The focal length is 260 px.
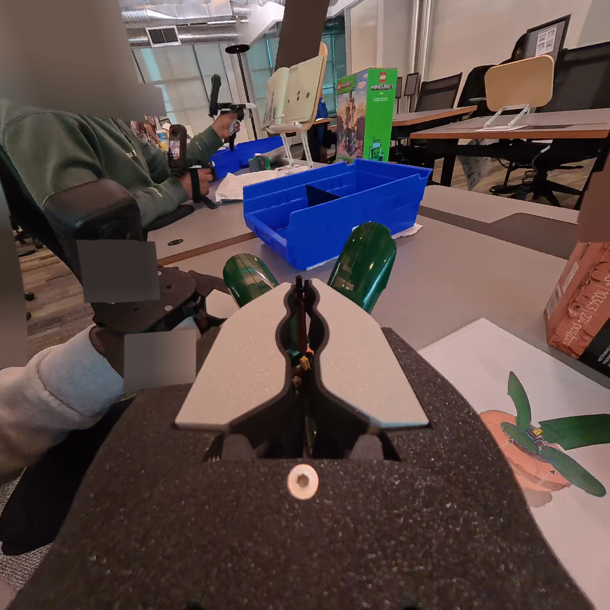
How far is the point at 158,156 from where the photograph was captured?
83.7cm

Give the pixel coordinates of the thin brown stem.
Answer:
(300, 316)

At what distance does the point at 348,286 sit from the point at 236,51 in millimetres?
6023

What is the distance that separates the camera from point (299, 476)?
0.052 metres

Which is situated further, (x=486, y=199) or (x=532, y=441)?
(x=486, y=199)

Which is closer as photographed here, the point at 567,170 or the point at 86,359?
the point at 86,359

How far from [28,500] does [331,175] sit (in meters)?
0.657

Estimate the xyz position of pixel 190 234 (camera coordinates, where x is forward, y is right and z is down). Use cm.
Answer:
(62.8, -28.1, -17.3)

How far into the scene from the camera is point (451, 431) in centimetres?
6.2

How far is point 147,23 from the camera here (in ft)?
15.319

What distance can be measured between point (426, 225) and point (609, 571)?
0.488m

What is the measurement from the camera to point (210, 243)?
0.560 meters

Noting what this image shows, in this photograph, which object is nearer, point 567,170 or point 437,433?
point 437,433

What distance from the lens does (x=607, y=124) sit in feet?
3.824

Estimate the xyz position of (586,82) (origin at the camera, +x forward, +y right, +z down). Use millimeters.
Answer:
(1811, 1989, -1573)

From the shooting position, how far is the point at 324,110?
4.299 metres

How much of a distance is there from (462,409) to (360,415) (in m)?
0.027

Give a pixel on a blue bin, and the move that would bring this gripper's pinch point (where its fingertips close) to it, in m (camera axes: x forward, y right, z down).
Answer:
[330,224], offset (0.254, 0.041, -0.114)

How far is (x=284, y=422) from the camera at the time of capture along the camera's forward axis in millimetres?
74
